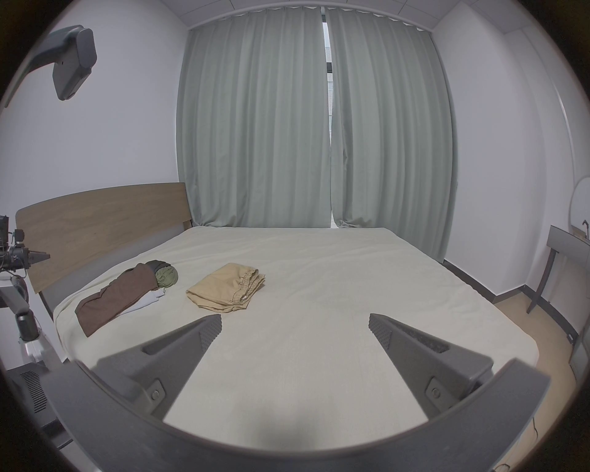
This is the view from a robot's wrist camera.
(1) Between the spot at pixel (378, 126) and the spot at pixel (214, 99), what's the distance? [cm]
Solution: I get 153.4 cm.
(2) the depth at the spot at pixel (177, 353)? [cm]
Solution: I'd estimate 4.9 cm.
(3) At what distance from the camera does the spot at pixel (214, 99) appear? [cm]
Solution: 112.9 cm from the camera.
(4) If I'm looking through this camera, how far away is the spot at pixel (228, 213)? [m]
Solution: I'd estimate 1.476 m.
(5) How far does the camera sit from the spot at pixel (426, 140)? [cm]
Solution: 106.8 cm or so.
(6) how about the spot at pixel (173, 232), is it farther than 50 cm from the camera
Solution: yes
